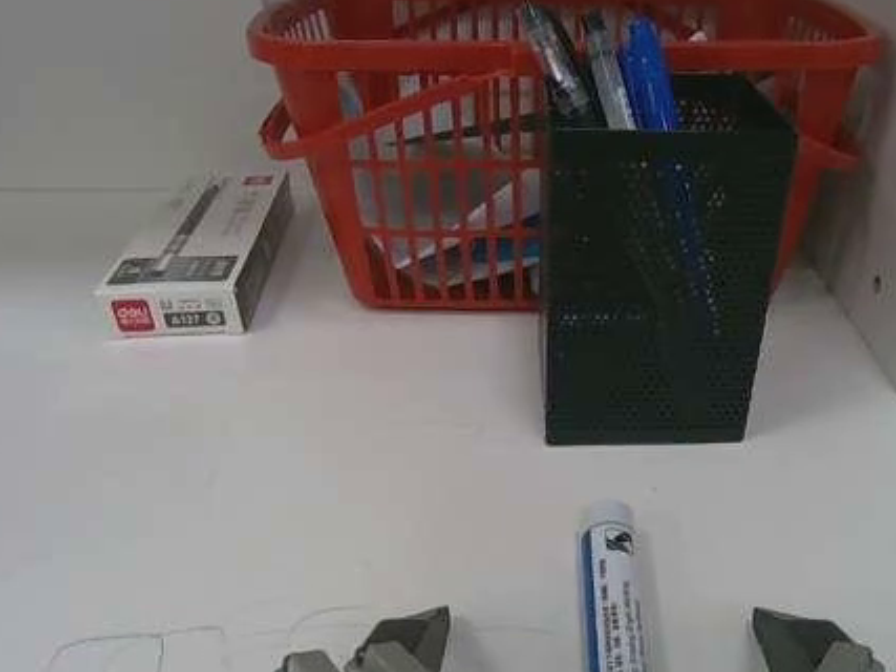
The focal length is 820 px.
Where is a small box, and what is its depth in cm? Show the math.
Pixel: (196, 253)
Edges: (121, 254), (275, 251)
Size in the image = sqrt((275 - 121)^2 + (254 - 251)^2) = 154 px
True size ≈ 6.7 cm
Depth = focal length * true size / size in the image = 820 * 6.7 / 154 = 35.7 cm
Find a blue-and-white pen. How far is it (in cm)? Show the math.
Pixel: (615, 603)
Edges: (584, 605), (641, 602)
Size in the image = sqrt((641 - 584)^2 + (605 - 602)^2) = 57 px
True size ≈ 1.5 cm
Depth = focal length * true size / size in the image = 820 * 1.5 / 57 = 21.6 cm
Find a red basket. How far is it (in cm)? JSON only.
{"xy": [408, 82], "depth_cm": 29.8}
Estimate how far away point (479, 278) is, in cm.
36.3
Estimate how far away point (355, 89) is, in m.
0.300
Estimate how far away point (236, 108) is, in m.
0.471
